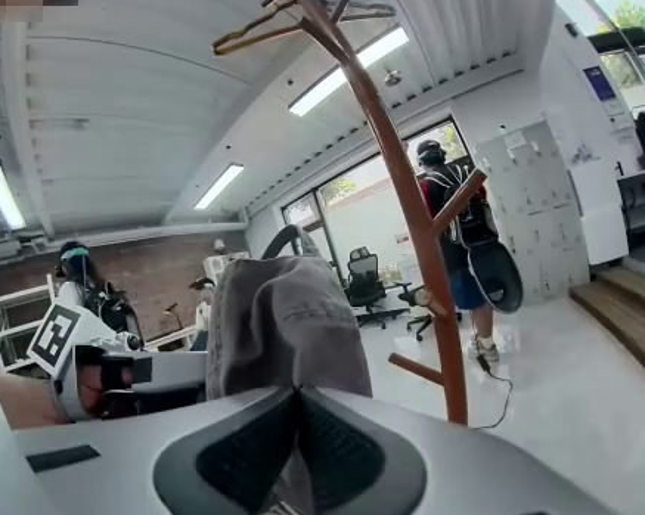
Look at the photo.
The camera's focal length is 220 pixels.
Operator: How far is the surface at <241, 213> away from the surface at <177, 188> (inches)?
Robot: 75.6 inches
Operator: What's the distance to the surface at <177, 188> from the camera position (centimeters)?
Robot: 311.5 centimeters
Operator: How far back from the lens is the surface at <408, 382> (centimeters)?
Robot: 159.7 centimeters
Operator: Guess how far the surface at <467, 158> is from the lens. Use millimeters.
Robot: 2872 millimeters
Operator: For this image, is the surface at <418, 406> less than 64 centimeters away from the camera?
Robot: No
